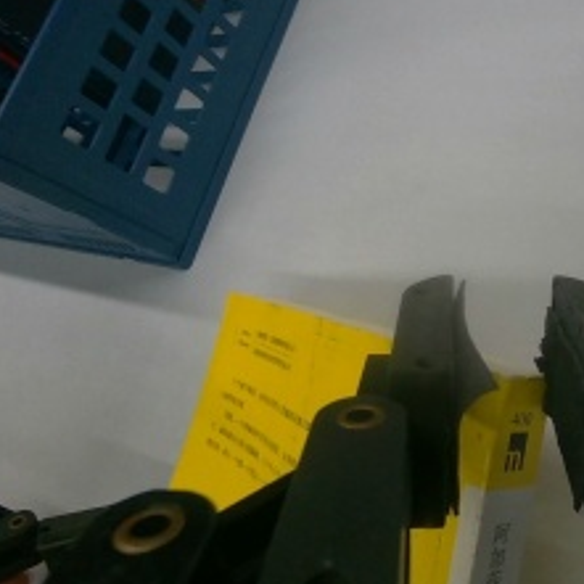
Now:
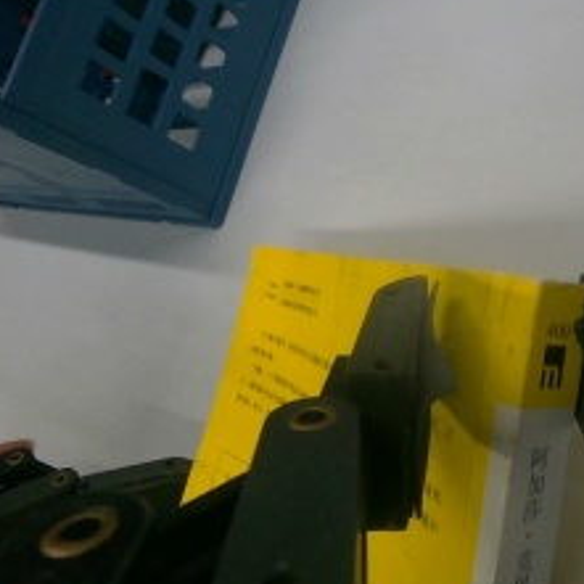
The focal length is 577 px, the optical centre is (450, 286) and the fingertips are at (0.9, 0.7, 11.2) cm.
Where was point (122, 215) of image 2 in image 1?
[83, 248]
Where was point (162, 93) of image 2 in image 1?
[141, 140]
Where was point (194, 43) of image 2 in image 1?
[173, 92]
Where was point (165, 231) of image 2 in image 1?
[128, 267]
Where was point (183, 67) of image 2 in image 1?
[162, 114]
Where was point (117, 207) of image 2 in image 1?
[80, 242]
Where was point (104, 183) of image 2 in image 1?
[73, 222]
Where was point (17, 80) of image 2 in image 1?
[0, 126]
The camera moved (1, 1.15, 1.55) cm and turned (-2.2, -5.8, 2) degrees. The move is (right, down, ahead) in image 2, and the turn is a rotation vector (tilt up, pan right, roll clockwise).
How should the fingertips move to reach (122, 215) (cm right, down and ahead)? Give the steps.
In image 1: (83, 248)
Lens distortion: small
Without the rotation = (83, 248) rotated by (2.2, 5.8, -2) degrees = (158, 240)
Shift in x = 158 - 122 = 36 px
Pixels from centre = 158 - 450 = -292 px
Depth = (focal length × move right - pixels from centre × move ahead) / shift = (577 × 1 - (-292) × 1.55) / 36 = (577 - (-452.6)) / 36 = 1029.6 / 36 = 28.6 cm
Right of the camera = (x - centre x) × depth / focal length = (122 - 450) × 28.6 / 577 = -16.3 cm
Down from the camera = (y - centre y) × depth / focal length = (215 - 286) × 28.6 / 577 = -3.5 cm
Offset = (right, down, depth) - fingertips = (-16.3, -3.5, 28.6) - (0.9, 0.7, 11.2) = (-17.2, -4.2, 17.4) cm
Between the fingers? no
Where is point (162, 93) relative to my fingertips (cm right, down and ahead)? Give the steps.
In image 1: (141, 140)
Lens distortion: small
Without the rotation = (141, 140) rotated by (2.2, 5.8, -2) degrees = (205, 133)
Shift in x = 205 - 162 = 43 px
Pixels from centre = 205 - 450 = -245 px
Depth = (focal length × move right - pixels from centre × move ahead) / shift = (577 × 1 - (-245) × 1.55) / 43 = (577 - (-379.75)) / 43 = 956.75 / 43 = 22.2 cm
Right of the camera ≈ -11.2 cm
Down from the camera ≈ -7.5 cm
Offset = (right, down, depth) - fingertips = (-11.2, -7.5, 22.2) - (0.9, 0.7, 11.2) = (-12.1, -8.2, 11.0) cm
Between the fingers? no
